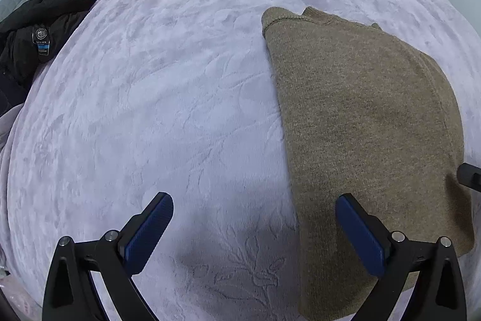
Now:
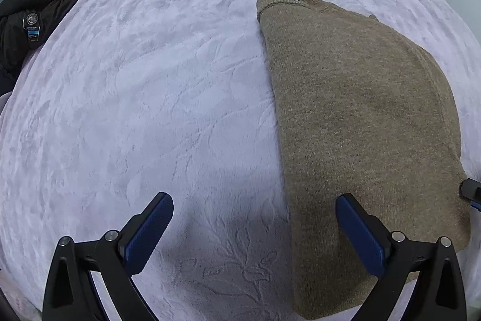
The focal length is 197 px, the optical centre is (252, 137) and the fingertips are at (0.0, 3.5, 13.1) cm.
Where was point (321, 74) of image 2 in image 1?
[324, 89]
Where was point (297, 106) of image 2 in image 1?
[301, 121]
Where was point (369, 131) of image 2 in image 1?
[371, 141]
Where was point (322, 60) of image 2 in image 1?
[325, 75]
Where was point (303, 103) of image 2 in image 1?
[307, 117]
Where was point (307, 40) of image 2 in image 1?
[310, 55]
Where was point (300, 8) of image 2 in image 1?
[303, 22]
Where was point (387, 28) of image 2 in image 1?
[390, 37]
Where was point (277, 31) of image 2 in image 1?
[282, 48]
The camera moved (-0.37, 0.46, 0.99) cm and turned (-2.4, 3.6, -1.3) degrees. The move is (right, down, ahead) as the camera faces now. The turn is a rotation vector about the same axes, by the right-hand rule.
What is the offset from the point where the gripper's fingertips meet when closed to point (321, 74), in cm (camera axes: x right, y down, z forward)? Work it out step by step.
In image 1: (324, 89)
Lens distortion: small
Without the rotation = (324, 89) rotated by (2.4, -3.6, 1.3) degrees = (312, 83)
Disparity in x = 312 − 321 = -9 px, too small to triangulate
Depth by eye ≈ 13.9 cm
Right of the camera ≈ 5.3 cm
Down from the camera ≈ -4.8 cm
Offset = (right, down, depth) − fingertips = (5.3, -4.8, 13.9) − (0.0, 3.5, 13.1) = (5.3, -8.3, 0.8) cm
Between the fingers? no
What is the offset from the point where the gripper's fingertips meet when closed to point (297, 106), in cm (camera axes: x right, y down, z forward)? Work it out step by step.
In image 1: (301, 121)
Lens distortion: small
Without the rotation = (301, 121) rotated by (2.4, -3.6, 1.3) degrees = (289, 114)
Disparity in x = 289 − 297 = -8 px, too small to triangulate
Depth by eye ≈ 13.9 cm
Right of the camera = (x − centre x) × depth / focal length = (297 − 252) × 13.9 / 197 = 3.2 cm
Down from the camera = (y − centre y) × depth / focal length = (106 − 137) × 13.9 / 197 = -2.2 cm
Offset = (right, down, depth) − fingertips = (3.2, -2.2, 13.9) − (0.0, 3.5, 13.1) = (3.2, -5.7, 0.8) cm
Between the fingers? no
